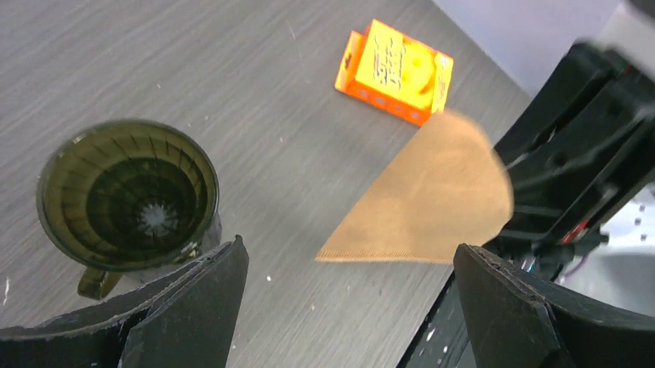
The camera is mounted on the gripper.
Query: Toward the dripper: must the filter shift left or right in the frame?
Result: left
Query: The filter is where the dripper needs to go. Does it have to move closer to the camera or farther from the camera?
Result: closer
